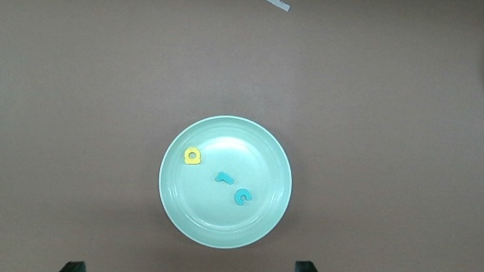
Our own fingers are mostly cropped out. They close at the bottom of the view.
gripper approach distance the green plate located at (x=227, y=199):
37.4 cm
the green plate located at (x=227, y=199) lateral displacement relative to the gripper:
3.1 cm to the right
